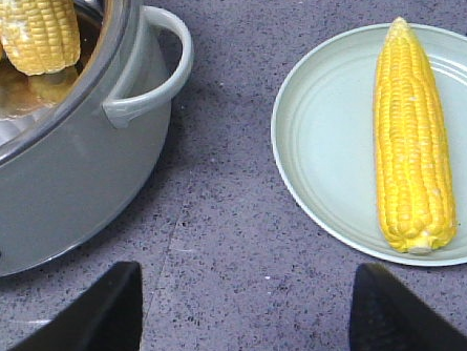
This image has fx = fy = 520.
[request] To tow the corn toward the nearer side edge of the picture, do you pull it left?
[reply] No
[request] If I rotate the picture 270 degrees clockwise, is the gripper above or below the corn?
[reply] Below
